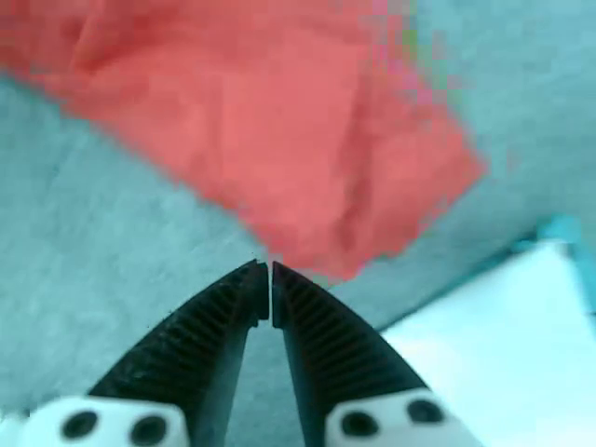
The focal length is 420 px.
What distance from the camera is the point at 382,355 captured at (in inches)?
3.73

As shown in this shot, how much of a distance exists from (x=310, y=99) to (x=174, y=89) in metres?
0.060

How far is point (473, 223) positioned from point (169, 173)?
6.13 inches

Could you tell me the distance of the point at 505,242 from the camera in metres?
0.226

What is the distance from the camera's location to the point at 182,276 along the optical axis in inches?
8.79

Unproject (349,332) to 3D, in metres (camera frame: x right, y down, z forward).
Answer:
(0.014, 0.028, 0.103)

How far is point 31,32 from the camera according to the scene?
0.568 feet

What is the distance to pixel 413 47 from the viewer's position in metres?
0.185

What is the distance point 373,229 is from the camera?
8.60 inches

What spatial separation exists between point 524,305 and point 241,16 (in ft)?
0.624

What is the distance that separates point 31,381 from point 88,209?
11.1cm

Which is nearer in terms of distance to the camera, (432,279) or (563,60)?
(563,60)

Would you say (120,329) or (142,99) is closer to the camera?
(142,99)

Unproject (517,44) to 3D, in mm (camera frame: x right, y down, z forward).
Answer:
(99, -77, 187)

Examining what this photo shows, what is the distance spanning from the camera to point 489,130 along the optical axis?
0.662ft

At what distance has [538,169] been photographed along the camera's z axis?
0.211 m

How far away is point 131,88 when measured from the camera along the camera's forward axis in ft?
0.607

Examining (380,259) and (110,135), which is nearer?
(110,135)

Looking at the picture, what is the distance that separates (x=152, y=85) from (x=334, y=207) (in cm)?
10.1

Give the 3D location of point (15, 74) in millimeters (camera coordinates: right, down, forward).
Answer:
(-119, -61, 181)

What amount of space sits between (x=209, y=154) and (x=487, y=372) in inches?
7.13
